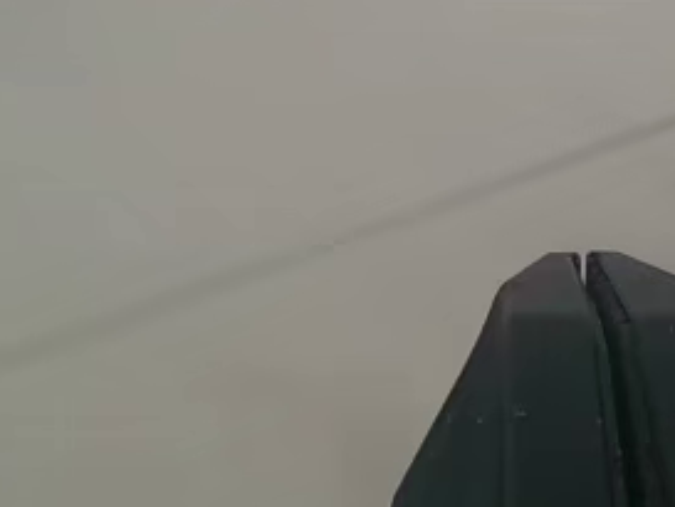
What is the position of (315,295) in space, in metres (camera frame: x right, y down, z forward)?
(-0.005, 0.011, 0.262)

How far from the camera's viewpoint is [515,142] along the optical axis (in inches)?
12.48

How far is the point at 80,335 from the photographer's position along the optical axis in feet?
0.810

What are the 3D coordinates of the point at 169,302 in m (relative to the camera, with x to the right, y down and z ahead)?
(-0.041, 0.012, 0.256)

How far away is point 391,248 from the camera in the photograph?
0.276 meters

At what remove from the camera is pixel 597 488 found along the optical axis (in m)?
0.062

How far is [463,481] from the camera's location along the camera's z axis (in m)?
0.065

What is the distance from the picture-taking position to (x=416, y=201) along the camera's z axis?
11.50 inches

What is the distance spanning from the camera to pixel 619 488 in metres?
0.062

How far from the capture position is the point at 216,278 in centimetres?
26.4

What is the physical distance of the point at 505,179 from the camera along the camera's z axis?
30.3 cm

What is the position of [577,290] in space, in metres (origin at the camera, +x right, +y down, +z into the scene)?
(0.020, 0.003, 0.080)
